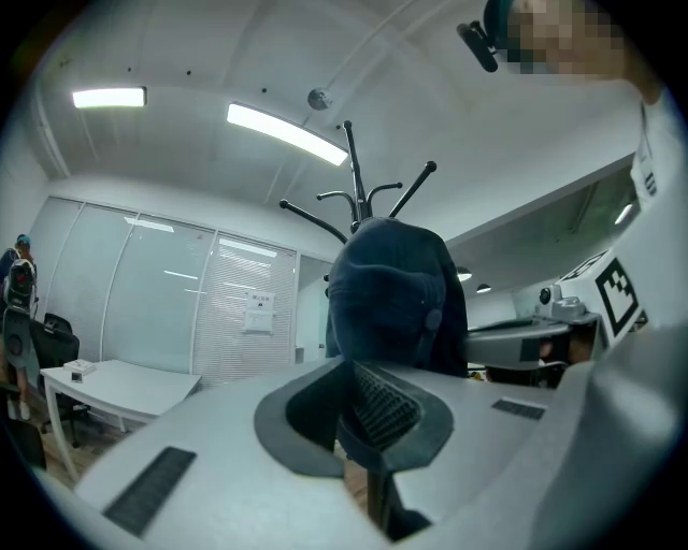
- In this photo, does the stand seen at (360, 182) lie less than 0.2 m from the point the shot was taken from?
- no
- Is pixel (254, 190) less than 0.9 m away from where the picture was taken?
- no
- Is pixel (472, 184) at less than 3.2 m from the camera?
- yes
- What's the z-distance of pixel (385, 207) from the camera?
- Looks like 2.5 m.
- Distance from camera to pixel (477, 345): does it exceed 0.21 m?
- no
